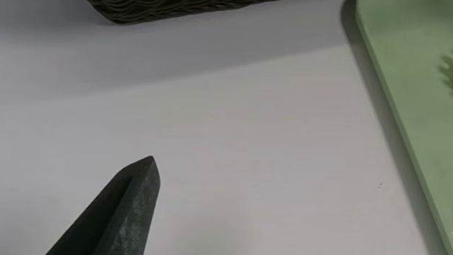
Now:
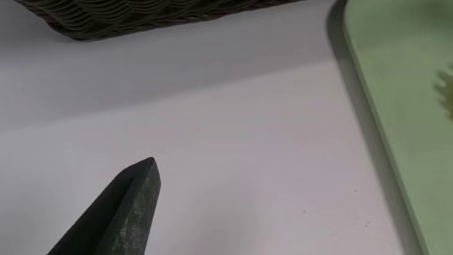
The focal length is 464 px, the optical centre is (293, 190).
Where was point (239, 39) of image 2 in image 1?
[262, 25]
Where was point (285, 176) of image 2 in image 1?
[305, 143]
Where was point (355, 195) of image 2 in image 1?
[368, 160]
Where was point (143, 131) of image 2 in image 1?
[175, 102]
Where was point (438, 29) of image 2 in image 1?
[441, 19]
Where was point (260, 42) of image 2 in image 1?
[281, 28]
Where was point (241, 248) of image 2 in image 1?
[265, 204]
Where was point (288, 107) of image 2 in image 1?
[306, 83]
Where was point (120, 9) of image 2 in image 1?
out of view
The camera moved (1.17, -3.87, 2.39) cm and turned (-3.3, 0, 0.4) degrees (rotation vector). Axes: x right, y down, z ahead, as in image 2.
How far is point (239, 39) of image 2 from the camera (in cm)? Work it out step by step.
Match in image 1: (262, 25)
Lens distortion: small
Corrected for the turn = (262, 25) rotated by (3.3, 0, -0.4) degrees = (260, -6)
Parallax in y = -6 − 39 = -45 px
Pixels from centre = -6 − 190 = -196 px
Depth = (focal length × move down − pixels from centre × move ahead) ÷ parallax = (464 × (-3.87) − (-196) × 2.39) ÷ (-45) = (-1795.68 − (-468.44)) ÷ (-45) = -1327.24 ÷ (-45) = 29.5 cm
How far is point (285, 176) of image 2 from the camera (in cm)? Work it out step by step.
Match in image 1: (305, 143)
Lens distortion: small
Corrected for the turn = (305, 143) rotated by (3.3, 0, -0.4) degrees = (305, 116)
Parallax in y = 116 − 176 = -60 px
Pixels from centre = 116 − 190 = -74 px
Depth = (focal length × move down − pixels from centre × move ahead) ÷ parallax = (464 × (-3.87) − (-74) × 2.39) ÷ (-60) = (-1795.68 − (-176.86)) ÷ (-60) = -1618.82 ÷ (-60) = 27.0 cm
